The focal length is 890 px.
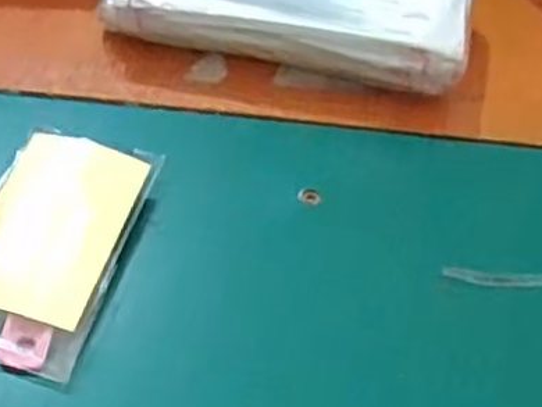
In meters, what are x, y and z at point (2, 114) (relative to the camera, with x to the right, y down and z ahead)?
(-0.137, -0.045, 0.449)

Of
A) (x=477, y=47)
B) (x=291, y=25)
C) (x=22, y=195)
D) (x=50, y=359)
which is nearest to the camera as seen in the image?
(x=50, y=359)

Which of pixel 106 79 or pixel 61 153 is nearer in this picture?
pixel 61 153

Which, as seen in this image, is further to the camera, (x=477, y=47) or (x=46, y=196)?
(x=477, y=47)

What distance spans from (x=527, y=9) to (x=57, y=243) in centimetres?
31.5

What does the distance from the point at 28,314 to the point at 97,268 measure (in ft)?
0.12

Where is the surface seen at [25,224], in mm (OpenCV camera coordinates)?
(-108, 9, 388)

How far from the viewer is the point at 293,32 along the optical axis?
1.478 feet

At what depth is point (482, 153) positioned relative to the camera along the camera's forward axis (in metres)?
0.46

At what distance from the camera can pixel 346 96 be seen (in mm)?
475

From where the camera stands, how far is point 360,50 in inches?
17.72

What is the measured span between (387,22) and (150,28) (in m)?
0.12

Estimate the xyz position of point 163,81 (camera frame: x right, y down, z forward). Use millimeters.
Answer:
(-57, -64, 466)

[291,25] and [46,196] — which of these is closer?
[46,196]

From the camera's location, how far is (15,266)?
374mm

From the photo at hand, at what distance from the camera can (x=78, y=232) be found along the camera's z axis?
1.279 feet

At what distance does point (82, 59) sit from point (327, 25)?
5.16 inches

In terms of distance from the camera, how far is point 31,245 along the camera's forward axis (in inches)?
15.06

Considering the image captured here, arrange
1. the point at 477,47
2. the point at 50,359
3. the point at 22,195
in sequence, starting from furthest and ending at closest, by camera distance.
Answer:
1. the point at 477,47
2. the point at 22,195
3. the point at 50,359

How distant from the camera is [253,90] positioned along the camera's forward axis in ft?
1.54

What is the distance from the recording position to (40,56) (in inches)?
18.54

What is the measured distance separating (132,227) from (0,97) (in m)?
0.12

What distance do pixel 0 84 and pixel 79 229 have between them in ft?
0.38
